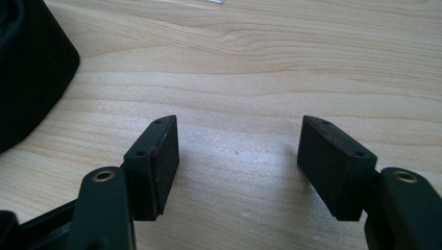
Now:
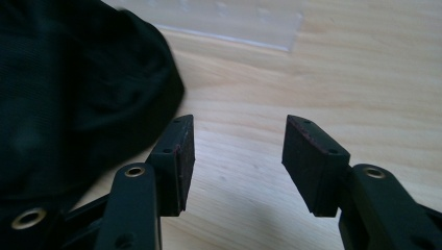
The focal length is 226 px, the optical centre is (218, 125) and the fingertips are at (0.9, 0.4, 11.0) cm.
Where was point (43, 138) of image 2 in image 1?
out of view
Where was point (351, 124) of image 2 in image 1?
[293, 92]
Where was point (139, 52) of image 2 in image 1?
out of view
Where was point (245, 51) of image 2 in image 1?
[165, 5]
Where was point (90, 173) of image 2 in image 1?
out of view
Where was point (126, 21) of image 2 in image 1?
out of view
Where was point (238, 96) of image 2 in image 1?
[152, 63]
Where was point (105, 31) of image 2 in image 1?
out of view
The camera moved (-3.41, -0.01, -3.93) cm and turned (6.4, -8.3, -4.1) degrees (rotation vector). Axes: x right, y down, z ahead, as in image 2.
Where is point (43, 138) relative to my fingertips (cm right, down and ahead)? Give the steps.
Match in image 1: out of view, so can't triangulate
Estimated depth ≈ 12.8 cm
Right of the camera ≈ -10.1 cm
Down from the camera ≈ 0.7 cm
Offset = (right, down, depth) - fingertips = (-10.1, 0.7, 12.8) - (0.9, 0.4, 11.0) = (-11.0, 0.3, 1.8) cm
Between the fingers? no
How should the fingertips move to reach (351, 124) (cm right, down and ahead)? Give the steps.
Match in image 1: (293, 92)
Lens distortion: small, but the shift is too small to rely on once the turn is undone
Estimated depth ≈ 16.0 cm
Right of the camera ≈ 9.6 cm
Down from the camera ≈ -0.1 cm
Offset = (right, down, depth) - fingertips = (9.6, -0.1, 16.0) - (0.9, 0.4, 11.0) = (8.7, -0.5, 5.0) cm
Between the fingers? no
